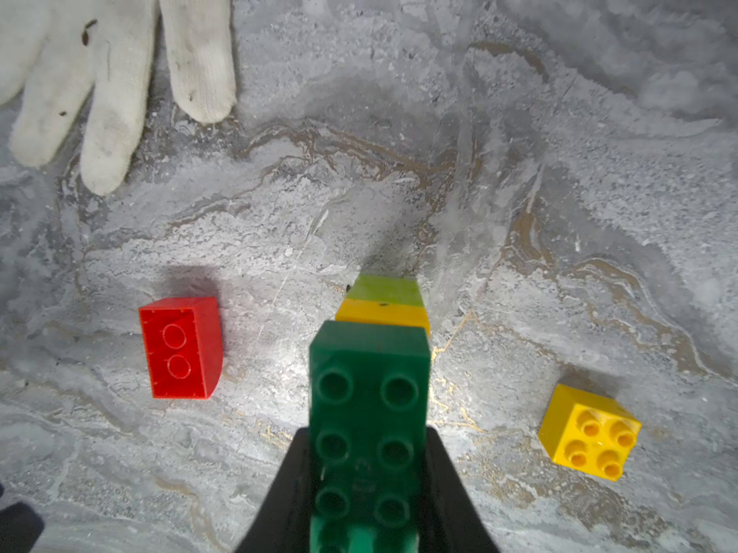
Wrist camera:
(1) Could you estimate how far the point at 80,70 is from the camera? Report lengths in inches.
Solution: ~6.3 in
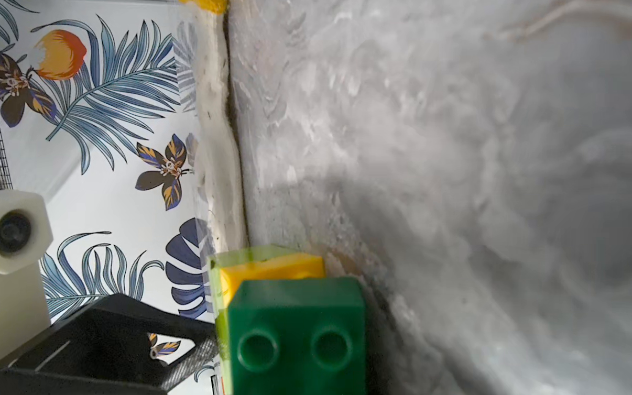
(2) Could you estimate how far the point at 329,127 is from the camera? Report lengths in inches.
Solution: ~4.0 in
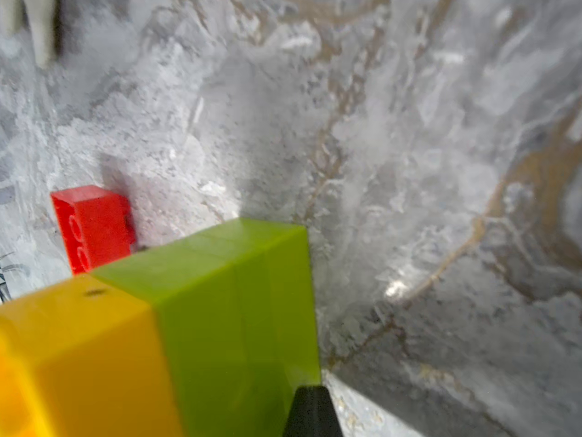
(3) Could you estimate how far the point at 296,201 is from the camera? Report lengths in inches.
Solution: ~3.7 in
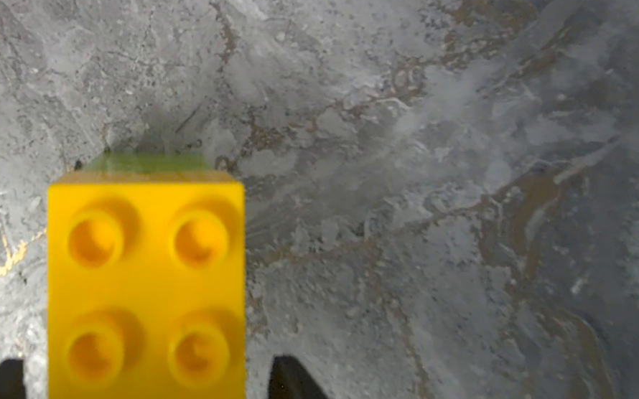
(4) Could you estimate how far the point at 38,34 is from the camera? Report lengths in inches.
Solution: ~4.8 in
